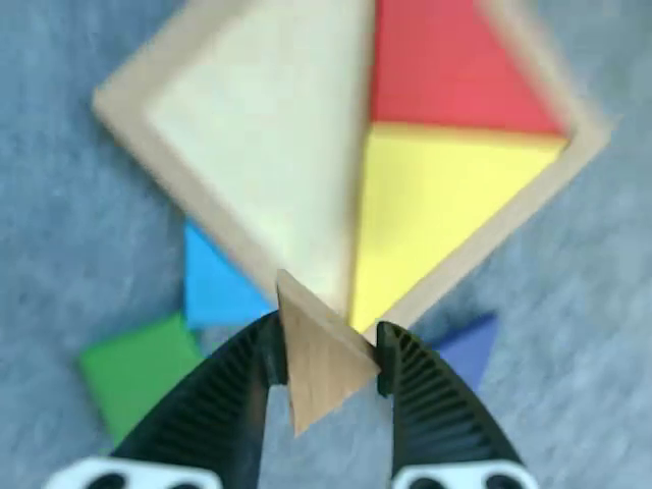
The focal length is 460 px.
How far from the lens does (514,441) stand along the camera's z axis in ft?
0.599

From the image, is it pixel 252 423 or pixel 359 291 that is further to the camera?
pixel 359 291

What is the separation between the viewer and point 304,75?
0.150 meters

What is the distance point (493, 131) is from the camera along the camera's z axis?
0.158 meters

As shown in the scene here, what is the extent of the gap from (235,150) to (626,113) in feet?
0.465

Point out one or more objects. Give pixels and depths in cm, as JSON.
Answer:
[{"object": "square wooden tray", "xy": [133, 111], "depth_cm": 14.1}, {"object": "yellow triangle", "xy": [438, 204], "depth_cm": 16.0}, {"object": "red triangle", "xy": [448, 66], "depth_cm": 15.2}, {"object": "green square", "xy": [138, 372], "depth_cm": 15.6}, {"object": "tan wooden triangle", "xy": [324, 372], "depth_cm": 11.8}]

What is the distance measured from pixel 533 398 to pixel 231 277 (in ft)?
0.412

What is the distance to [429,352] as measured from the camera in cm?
11.0

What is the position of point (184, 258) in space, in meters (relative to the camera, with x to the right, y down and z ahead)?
(-0.052, 0.005, 0.156)

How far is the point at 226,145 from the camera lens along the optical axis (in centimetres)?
14.9

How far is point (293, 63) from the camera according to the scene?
0.488 feet

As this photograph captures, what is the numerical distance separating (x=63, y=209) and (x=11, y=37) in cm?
5.5

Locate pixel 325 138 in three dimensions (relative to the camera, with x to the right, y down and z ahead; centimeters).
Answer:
(-0.4, -3.6, 15.4)

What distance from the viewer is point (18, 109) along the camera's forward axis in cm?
14.4

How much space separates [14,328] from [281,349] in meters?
0.101

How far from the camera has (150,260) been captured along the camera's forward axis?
155 millimetres

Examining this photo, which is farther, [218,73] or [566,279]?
[566,279]
